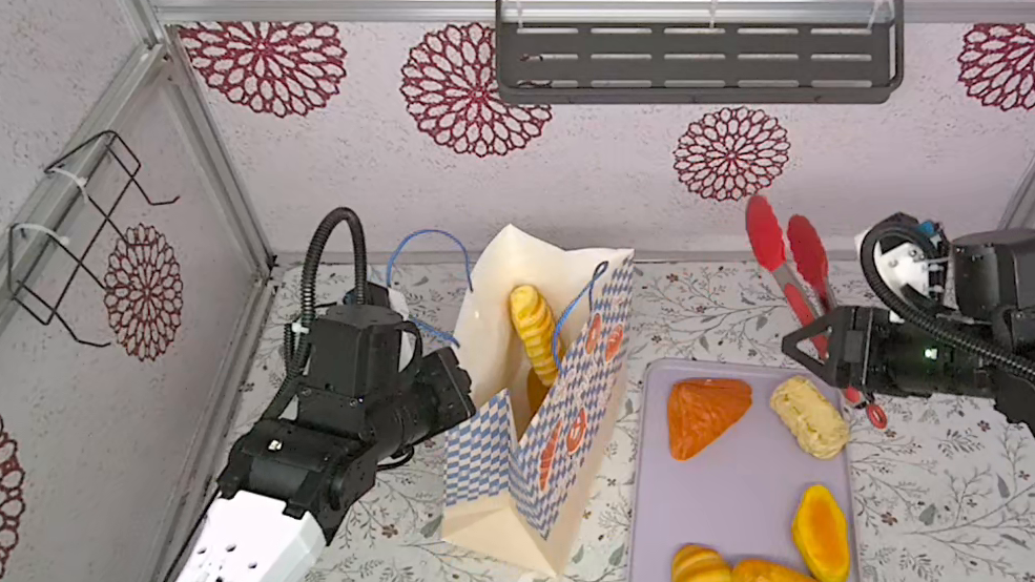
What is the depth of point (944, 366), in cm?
58.7
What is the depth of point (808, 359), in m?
0.663
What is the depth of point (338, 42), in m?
1.002
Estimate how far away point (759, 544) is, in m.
0.916
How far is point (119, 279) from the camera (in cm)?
92.2
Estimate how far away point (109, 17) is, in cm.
90.8
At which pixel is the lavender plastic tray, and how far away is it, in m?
(757, 462), 1.001 m
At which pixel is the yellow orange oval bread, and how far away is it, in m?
(820, 523), 0.912 m
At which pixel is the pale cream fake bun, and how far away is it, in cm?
(822, 433), 98.2 cm
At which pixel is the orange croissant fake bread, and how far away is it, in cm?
(698, 420), 99.8 cm
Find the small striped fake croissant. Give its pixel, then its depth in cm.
(703, 581), 87.2 cm
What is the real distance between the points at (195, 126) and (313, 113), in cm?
15.3
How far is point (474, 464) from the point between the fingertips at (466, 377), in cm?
9.1
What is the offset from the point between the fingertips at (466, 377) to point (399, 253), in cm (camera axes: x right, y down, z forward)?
-6.2, -12.2, -1.6
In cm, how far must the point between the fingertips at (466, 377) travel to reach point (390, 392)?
18.7
